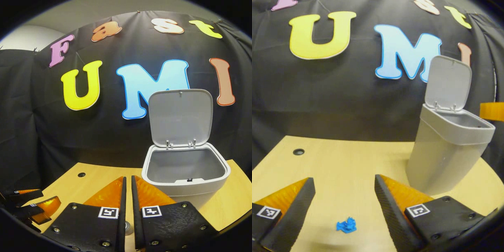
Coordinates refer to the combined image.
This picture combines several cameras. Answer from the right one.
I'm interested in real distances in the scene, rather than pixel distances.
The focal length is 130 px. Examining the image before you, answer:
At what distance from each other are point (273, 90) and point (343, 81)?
369 mm

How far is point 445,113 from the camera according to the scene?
453 millimetres

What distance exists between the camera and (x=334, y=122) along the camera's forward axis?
2.044ft

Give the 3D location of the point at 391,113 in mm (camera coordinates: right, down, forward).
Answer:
(71, -70, 672)

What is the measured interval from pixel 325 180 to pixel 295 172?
0.126 meters

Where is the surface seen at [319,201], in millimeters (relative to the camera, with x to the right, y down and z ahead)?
(-156, 266, 312)

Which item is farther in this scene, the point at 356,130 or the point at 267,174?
the point at 356,130

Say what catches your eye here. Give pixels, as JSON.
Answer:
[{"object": "crumpled paper", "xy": [346, 225]}]

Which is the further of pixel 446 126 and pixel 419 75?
pixel 419 75

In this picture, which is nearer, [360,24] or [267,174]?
[267,174]

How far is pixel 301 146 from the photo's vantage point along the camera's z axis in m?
0.564

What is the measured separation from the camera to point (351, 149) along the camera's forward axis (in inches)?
24.48

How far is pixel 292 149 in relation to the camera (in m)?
0.525

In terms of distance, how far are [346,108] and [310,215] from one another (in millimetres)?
526

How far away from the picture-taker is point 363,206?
13.10 inches

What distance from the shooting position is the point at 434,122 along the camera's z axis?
349mm

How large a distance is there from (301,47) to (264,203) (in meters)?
0.670

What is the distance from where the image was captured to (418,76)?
1.980 feet
